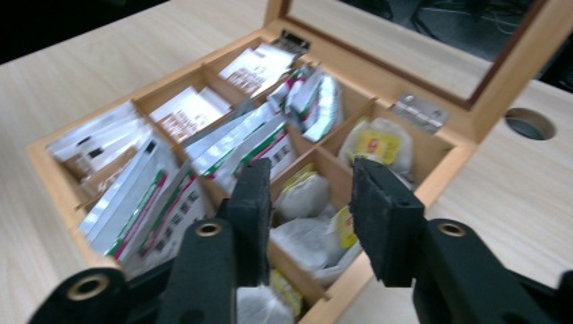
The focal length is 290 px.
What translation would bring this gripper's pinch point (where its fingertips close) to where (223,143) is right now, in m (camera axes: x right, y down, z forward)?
(-0.050, -0.018, 0.083)

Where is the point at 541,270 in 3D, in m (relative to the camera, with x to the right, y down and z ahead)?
(0.195, 0.083, 0.222)

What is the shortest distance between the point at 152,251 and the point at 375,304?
156 millimetres

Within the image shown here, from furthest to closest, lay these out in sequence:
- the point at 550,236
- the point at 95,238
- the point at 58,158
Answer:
the point at 550,236 > the point at 58,158 > the point at 95,238

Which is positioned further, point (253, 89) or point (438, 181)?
point (253, 89)

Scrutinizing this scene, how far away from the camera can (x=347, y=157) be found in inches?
9.10

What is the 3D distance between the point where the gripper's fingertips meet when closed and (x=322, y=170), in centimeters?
9.9

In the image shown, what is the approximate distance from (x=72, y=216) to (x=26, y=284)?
0.346ft

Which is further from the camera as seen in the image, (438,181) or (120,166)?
(120,166)

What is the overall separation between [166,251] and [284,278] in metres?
0.075

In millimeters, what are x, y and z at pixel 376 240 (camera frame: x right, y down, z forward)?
(24, 21, 79)

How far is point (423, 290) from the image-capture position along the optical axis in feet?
0.226

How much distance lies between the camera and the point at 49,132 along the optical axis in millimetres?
323

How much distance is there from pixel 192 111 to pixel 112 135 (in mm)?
66

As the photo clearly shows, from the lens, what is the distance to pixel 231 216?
0.071 m

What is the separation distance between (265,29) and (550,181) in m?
0.310

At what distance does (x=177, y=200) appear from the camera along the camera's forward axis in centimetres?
18.5

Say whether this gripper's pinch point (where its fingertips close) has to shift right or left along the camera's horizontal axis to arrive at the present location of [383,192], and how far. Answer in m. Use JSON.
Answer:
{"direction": "right", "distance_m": 0.017}

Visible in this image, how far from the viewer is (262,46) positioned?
0.968 ft

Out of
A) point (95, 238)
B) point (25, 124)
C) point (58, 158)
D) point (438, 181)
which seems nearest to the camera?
point (95, 238)

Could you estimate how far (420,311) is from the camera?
6.8cm

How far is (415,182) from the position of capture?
24.3cm

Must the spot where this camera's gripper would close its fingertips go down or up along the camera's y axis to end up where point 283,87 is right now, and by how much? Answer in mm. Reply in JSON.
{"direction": "up", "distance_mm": 69}

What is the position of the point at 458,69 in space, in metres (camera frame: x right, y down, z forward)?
(0.224, -0.119, 0.378)

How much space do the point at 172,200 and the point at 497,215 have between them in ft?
0.865

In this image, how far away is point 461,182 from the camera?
27.2 centimetres

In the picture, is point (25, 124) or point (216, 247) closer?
point (216, 247)
